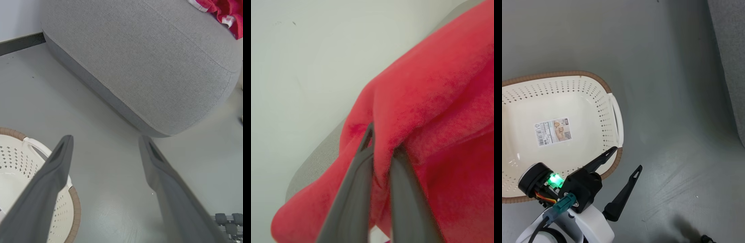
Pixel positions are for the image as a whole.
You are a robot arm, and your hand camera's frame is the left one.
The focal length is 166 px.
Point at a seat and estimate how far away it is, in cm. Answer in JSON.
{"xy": [150, 64], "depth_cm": 36.6}
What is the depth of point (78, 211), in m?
0.244
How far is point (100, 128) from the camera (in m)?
0.530
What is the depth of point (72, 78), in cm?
59.2
